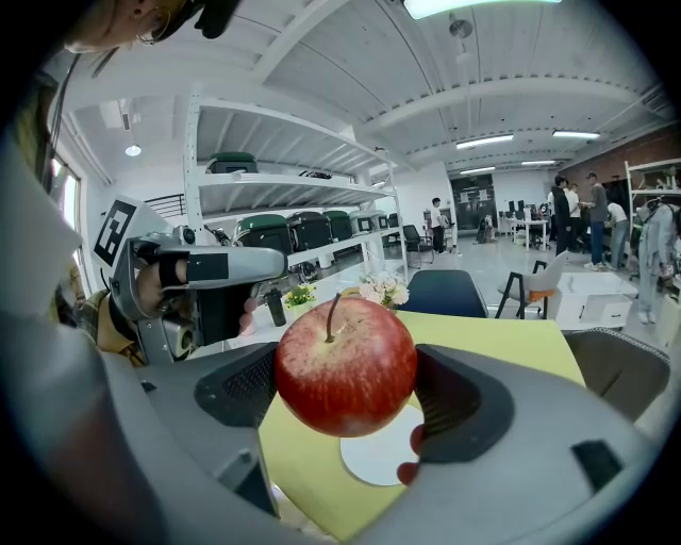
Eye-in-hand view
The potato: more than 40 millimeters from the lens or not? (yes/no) I'd need a view that shows the potato, and this one doesn't.
Point to an apple, then give the depth in mm. column 344, row 361, 50 millimeters
Depth of pixel column 288, row 162 from the viewer? Approx. 1339 millimeters.
what is distance of pixel column 250, row 188 to the camera Approx. 738 millimeters.
